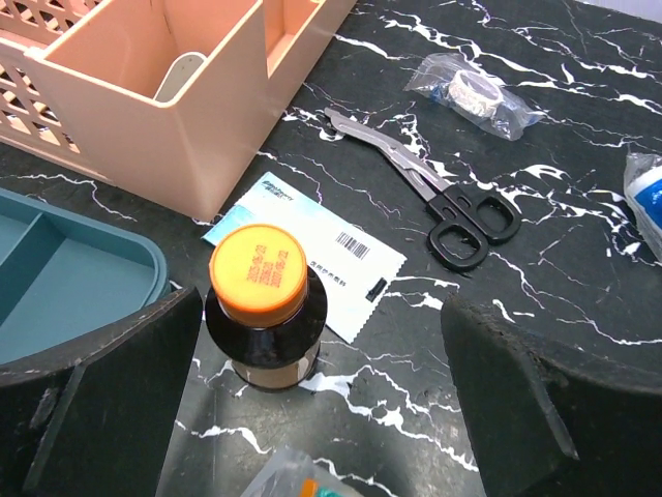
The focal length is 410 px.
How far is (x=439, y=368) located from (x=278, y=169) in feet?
0.49

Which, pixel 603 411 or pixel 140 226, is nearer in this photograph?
pixel 603 411

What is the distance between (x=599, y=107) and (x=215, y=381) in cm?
32.8

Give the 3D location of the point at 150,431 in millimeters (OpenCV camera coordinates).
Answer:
(-47, 48, 109)

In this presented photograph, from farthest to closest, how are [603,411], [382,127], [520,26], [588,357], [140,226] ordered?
[520,26]
[382,127]
[140,226]
[588,357]
[603,411]

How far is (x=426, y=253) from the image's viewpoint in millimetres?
236

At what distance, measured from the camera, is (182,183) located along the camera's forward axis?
0.677 ft

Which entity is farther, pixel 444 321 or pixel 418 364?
pixel 418 364

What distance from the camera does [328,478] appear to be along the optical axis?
17.0 cm

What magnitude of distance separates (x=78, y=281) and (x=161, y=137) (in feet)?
0.31

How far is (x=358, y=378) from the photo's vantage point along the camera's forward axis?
0.657 ft

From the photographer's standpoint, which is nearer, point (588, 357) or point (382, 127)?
point (588, 357)

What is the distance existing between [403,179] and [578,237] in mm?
112

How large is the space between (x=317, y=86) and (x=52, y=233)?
0.638 feet

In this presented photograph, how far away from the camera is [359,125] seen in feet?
0.89

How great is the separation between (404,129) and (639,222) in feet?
0.51

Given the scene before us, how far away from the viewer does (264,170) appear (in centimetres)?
25.6

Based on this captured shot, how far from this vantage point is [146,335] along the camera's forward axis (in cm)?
10.6

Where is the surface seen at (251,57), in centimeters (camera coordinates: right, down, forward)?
(-3.7, -9.9, 20.6)

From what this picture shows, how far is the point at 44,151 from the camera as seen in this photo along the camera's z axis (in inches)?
9.59

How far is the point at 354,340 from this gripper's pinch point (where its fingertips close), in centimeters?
6.8

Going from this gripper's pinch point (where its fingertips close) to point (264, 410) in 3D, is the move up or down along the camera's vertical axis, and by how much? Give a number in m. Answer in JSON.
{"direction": "down", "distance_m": 0.056}

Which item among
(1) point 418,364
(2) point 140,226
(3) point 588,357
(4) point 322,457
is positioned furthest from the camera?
(2) point 140,226

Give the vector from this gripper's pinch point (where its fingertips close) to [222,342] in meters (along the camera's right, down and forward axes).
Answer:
(-0.032, 0.012, -0.013)

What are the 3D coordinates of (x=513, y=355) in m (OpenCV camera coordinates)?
(0.043, 0.024, 0.092)

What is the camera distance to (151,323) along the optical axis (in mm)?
111

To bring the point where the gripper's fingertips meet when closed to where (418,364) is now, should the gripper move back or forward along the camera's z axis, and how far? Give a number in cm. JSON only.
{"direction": "forward", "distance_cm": 5.6}
